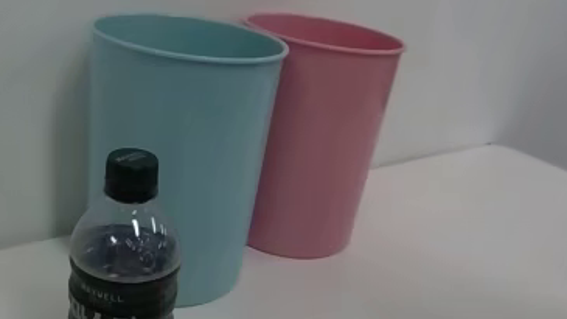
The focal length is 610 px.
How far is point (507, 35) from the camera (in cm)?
94.2
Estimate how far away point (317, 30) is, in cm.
67.5
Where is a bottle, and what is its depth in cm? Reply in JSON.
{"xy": [123, 293], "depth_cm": 35.6}
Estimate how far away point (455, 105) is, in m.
0.941
